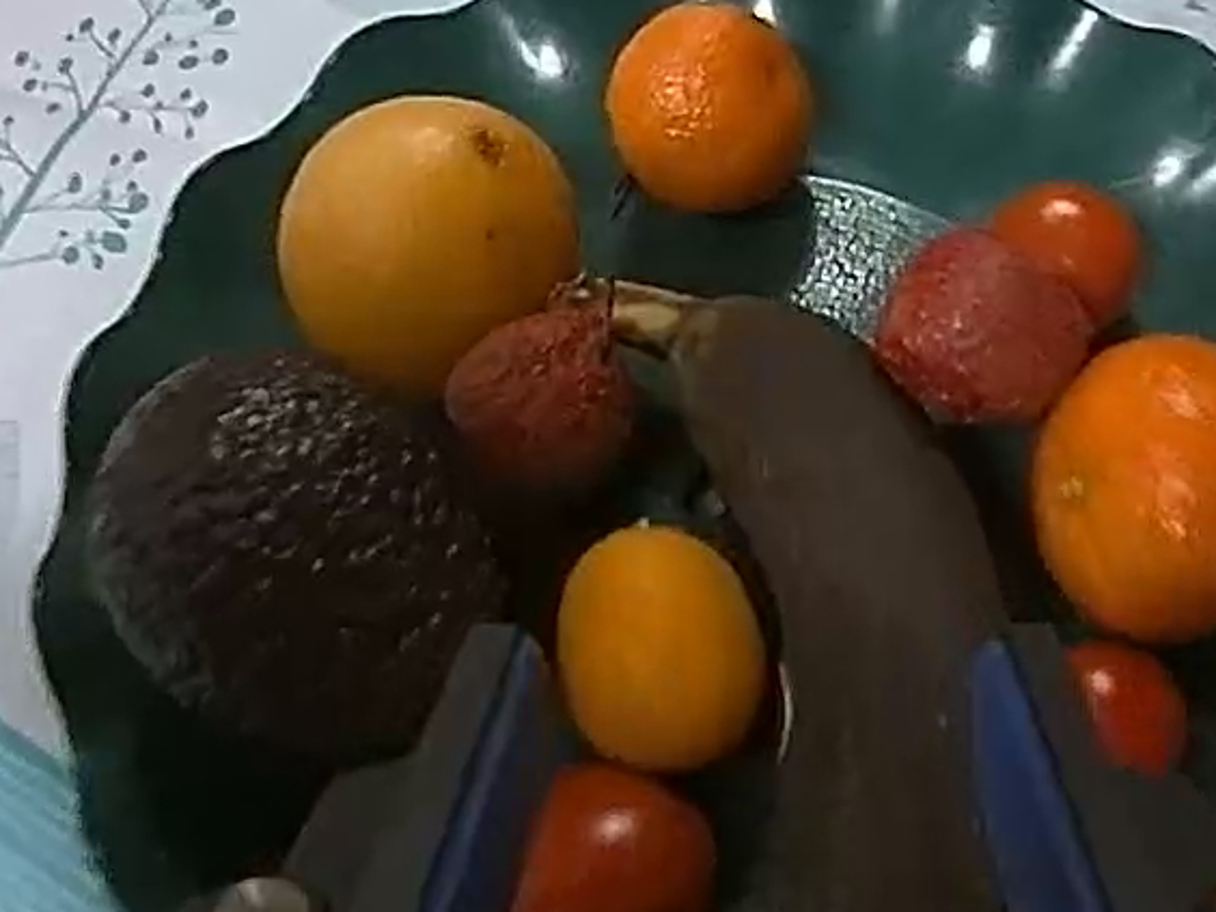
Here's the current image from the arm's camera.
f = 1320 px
Suppose you stand behind the camera facing the same way. Which shoulder, right or left, is the green fruit plate seen at 962,85 farther from?
A) right B) left
B)
Which way should the green fruit plate seen at 962,85 slide to reach the nearer side edge of the photo, right or left?
A) right B) left
A)
